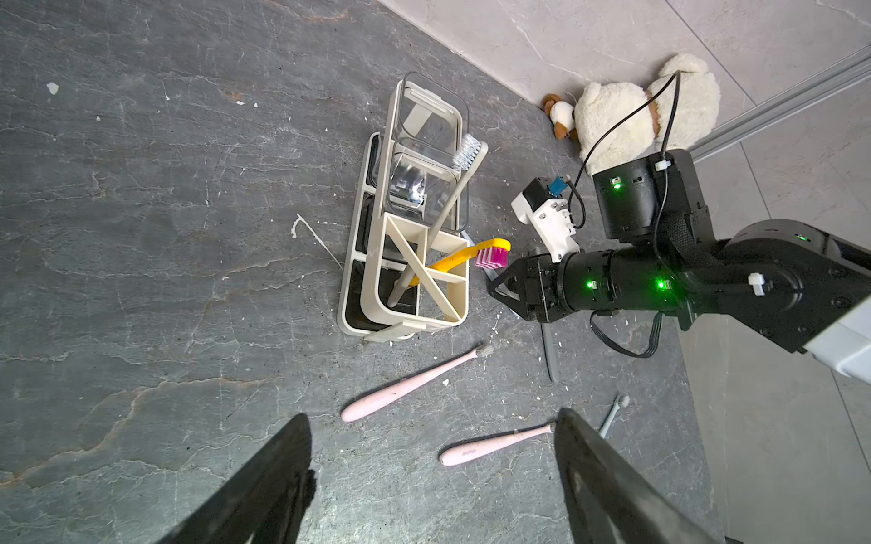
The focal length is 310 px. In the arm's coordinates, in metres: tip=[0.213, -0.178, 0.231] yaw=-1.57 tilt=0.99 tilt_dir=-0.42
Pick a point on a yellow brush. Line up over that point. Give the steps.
Yellow brush: at (452, 259)
Where the gripper would land: (304, 410)
Gap right in the picture: about 0.071 m
Gap up in the picture: about 0.104 m
Picture right, in the arm's axes = (cos(yaw), sin(yaw)) = (cos(-1.57), sin(-1.57)) = (0.001, -1.000)
Picture up, in the arm's axes = (-sin(yaw), cos(yaw)) = (1.000, 0.001)
Move = gap right * picture right + gap up * picture up = 0.071 * (0.001, -1.000) + 0.104 * (1.000, 0.001) = (0.104, -0.071) m
New position = tip + move = (0.213, -0.178) + (0.104, -0.071) = (0.317, -0.249) m
Length of the move = sqrt(0.104^2 + (-0.071)^2) = 0.126 m
Lined up to begin with (within 0.02 m)? 0.126 >= 0.02, so no
